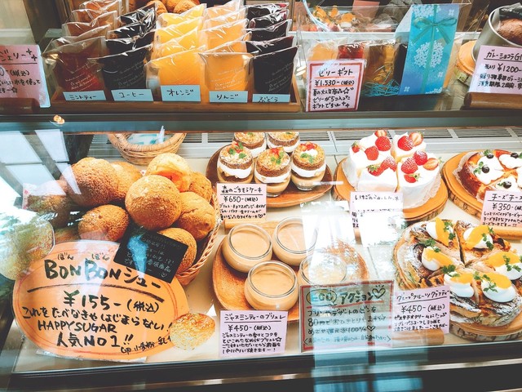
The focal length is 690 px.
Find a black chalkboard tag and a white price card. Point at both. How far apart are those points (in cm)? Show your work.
Black chalkboard tag: at (150, 253), depth ~ 93.8 cm
White price card: at (346, 315), depth ~ 99.0 cm
Offset in the image plane ~ 28.6 cm
Depth offset = 99.0 - 93.8 = 5.2 cm
Total distance = sqrt(offset in the image plane**2 + depth offset**2) = sqrt(28.6**2 + 5.2**2) = 29.1 cm
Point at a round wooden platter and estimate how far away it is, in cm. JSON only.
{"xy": [236, 279], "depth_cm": 104.8}
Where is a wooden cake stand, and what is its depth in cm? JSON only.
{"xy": [287, 193], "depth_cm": 120.4}
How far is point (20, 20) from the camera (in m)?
0.98
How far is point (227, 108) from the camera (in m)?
0.85
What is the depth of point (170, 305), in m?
0.95
